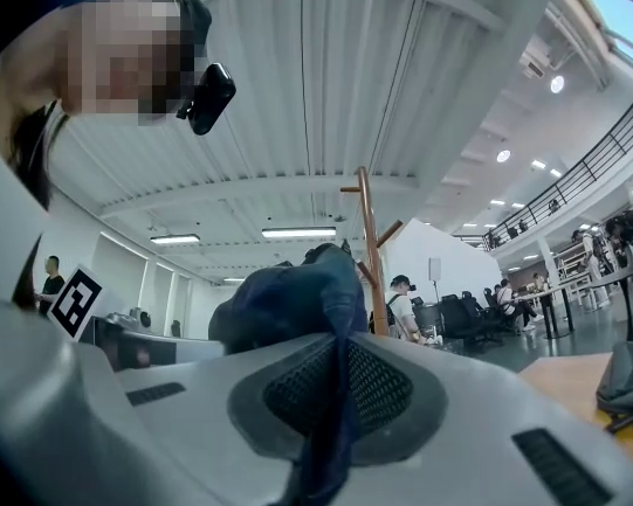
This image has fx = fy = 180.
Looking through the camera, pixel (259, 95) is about 1.25 m away.
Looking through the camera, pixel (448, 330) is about 2.69 m away.
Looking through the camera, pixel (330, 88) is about 1.19 m away.
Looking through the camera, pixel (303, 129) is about 1.59 m away.
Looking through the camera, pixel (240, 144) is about 1.74 m away.
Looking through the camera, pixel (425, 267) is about 3.25 m away.
